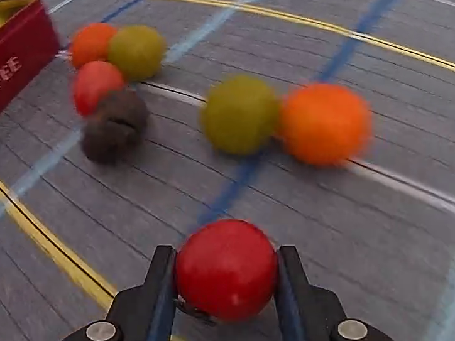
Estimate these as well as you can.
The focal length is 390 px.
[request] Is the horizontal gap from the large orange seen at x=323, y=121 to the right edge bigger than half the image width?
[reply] No.
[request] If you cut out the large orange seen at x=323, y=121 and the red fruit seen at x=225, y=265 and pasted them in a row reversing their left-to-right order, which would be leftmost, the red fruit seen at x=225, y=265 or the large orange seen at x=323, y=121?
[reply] The large orange.
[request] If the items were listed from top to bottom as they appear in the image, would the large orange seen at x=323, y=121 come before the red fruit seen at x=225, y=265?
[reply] Yes.
